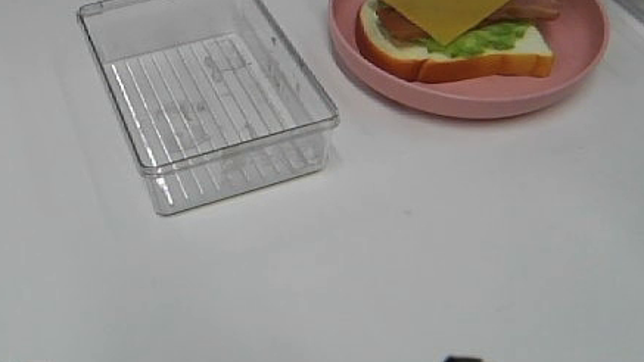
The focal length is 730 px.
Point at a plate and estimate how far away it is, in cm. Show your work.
Pixel: (576, 36)
Edge pixels: (330, 13), (606, 44)
Size in the image = sqrt((606 - 330)^2 + (44 - 13)^2) = 278 px
Physical size: about 20.5 cm
Depth = focal length * physical size / size in the image = 730 * 20.5 / 278 = 53.8 cm
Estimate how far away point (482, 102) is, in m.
0.505
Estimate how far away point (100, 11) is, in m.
0.550
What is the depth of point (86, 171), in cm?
50.4
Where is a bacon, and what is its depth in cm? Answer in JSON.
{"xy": [534, 3], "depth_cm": 56.1}
